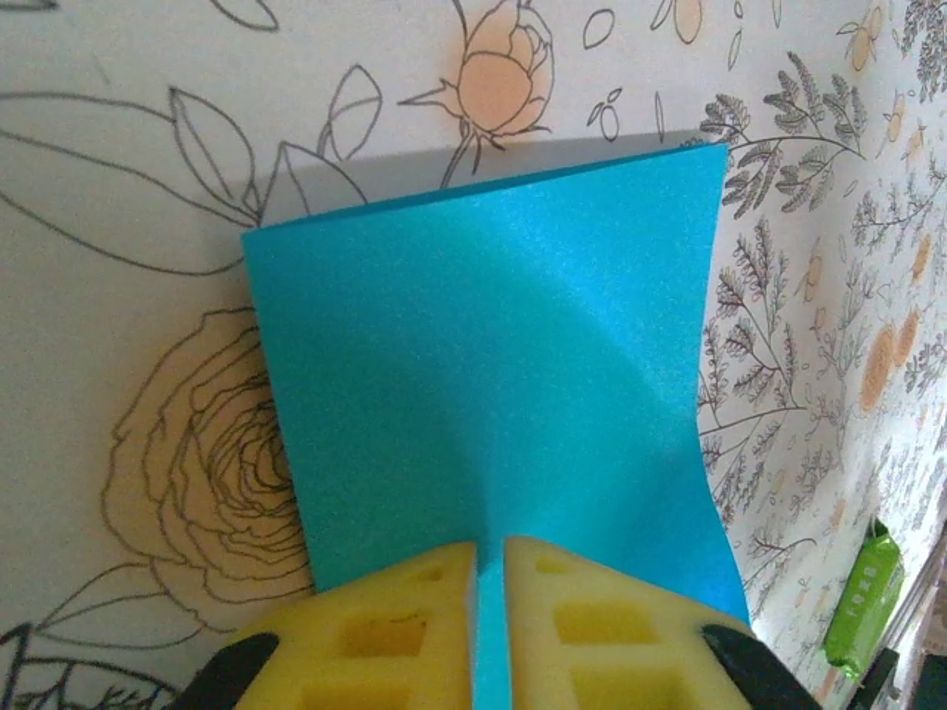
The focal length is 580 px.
Which border of the image, right or left, is farther from the green wrapper?
left
Using clock directions with 12 straight ahead, is the green wrapper nearer 9 o'clock or 3 o'clock for someone behind the camera facing the same way?
3 o'clock
